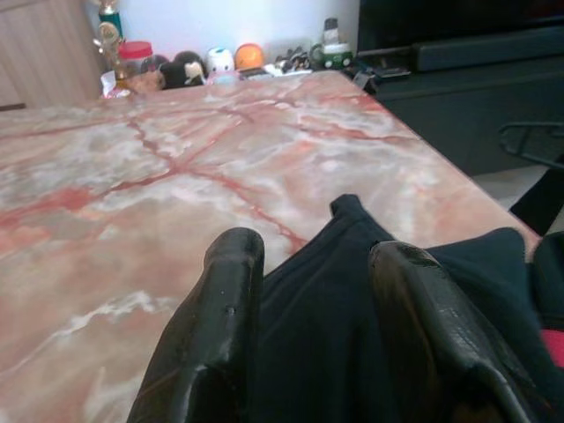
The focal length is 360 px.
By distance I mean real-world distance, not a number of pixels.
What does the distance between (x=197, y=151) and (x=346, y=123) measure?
19.6 cm

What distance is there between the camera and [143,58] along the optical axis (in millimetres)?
1041

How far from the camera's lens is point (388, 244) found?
0.094 meters

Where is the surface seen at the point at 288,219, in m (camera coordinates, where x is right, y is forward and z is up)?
(0.002, 0.303, -0.006)

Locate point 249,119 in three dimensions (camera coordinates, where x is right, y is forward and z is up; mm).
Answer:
(-51, 504, 132)

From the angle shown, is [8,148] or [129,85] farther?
[129,85]

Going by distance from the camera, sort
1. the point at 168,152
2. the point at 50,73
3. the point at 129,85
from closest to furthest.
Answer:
the point at 168,152 < the point at 50,73 < the point at 129,85

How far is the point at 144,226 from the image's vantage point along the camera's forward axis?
311mm

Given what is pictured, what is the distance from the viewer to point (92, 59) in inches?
40.95

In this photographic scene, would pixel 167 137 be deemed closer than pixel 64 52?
Yes

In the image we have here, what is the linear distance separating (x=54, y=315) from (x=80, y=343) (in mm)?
36

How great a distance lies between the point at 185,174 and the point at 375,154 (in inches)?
8.20

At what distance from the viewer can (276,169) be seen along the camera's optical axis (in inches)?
14.89

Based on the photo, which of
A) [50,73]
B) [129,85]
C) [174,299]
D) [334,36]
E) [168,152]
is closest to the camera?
[174,299]

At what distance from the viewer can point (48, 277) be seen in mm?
267

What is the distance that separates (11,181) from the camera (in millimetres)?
401

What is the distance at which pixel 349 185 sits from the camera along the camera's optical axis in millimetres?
343

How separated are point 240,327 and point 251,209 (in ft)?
0.858

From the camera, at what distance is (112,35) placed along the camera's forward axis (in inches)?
41.33

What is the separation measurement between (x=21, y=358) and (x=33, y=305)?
0.141ft

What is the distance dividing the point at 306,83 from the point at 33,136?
1.433 ft

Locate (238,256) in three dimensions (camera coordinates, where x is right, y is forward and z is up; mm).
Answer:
(-11, 80, -10)

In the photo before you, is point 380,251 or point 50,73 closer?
point 380,251
